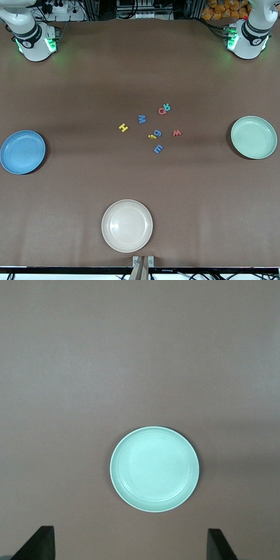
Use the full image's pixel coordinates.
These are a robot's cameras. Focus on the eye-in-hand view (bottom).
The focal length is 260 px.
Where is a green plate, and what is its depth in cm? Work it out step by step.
Location: (154, 470)
Endpoints: (110, 469), (199, 469)
Span in the image = 199 - 110 = 89 px
Actual span ≈ 20.1 cm
Distance from the camera = focal length * actual span / span in the image = 260 * 20.1 / 89 = 58.7 cm
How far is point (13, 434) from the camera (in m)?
0.609
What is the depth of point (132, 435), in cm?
57.6
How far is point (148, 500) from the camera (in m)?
0.612
